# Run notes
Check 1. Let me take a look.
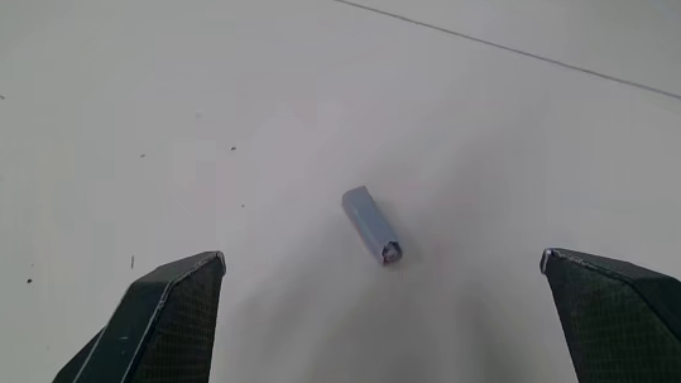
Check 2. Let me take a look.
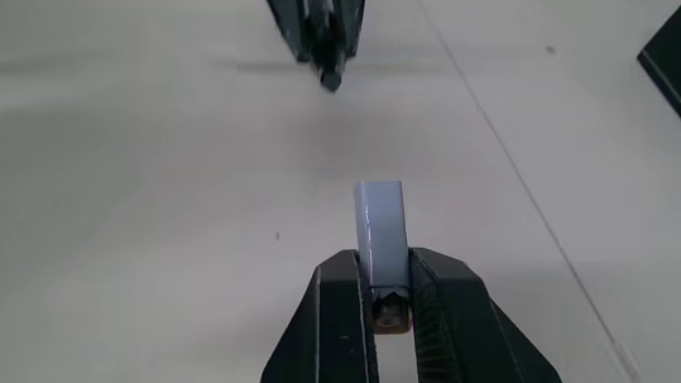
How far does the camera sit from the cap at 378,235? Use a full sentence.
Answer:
The estimated depth of the cap at 378,235 from the camera is 9.6 cm.
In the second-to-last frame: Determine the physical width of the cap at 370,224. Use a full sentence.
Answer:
The estimated width of the cap at 370,224 is 1.1 cm.
